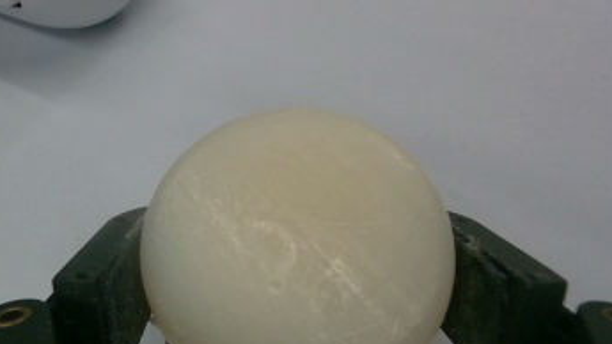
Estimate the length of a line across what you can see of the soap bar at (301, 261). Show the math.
Actual span ≈ 6.1 cm
Edge pixels: (142, 261), (453, 261)
Span in the image = 453 − 142 = 311 px
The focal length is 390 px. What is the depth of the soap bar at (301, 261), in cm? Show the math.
Distance from the camera = focal length × actual span / span in the image = 390 × 6.1 / 311 = 7.6 cm
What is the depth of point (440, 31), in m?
0.181
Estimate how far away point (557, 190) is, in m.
0.138
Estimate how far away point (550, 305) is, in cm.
6.6
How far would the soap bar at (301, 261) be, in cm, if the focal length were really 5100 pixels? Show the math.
Distance from the camera = focal length × actual span / span in the image = 5100 × 6.1 / 311 = 100.0 cm
